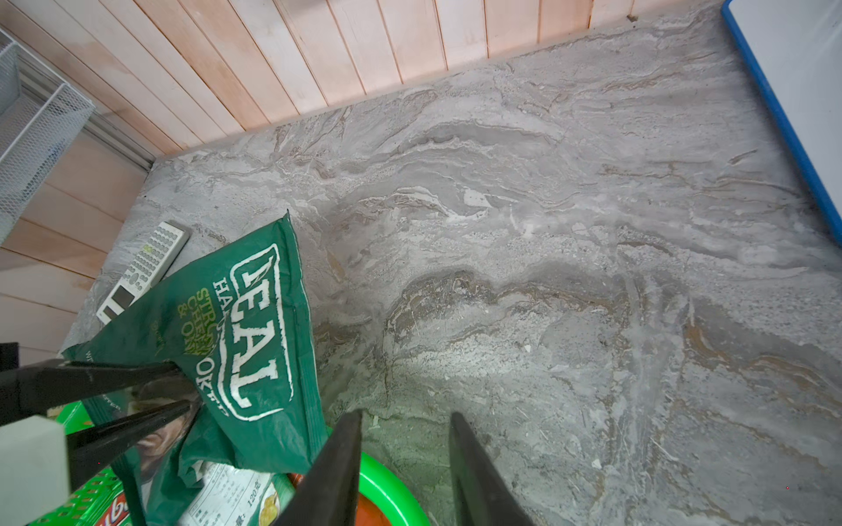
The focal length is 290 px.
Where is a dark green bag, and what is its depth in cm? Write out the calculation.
Position in the image: (223, 318)
Endpoints: (172, 275), (251, 469)
Size in pixels = √((251 − 172)² + (469 − 275)²) = 209 px
True size ≈ 16.8 cm
Depth = focal length × true size / size in pixels = 290 × 16.8 / 209 = 23.3 cm
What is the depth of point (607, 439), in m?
0.22
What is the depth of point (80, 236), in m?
0.56
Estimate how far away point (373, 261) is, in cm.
34.8
